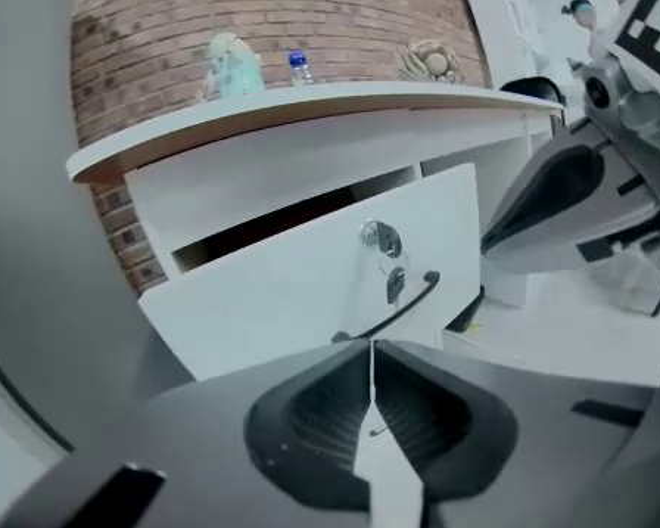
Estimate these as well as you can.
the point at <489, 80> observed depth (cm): 94.1
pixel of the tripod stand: Not found.
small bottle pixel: <299, 67>
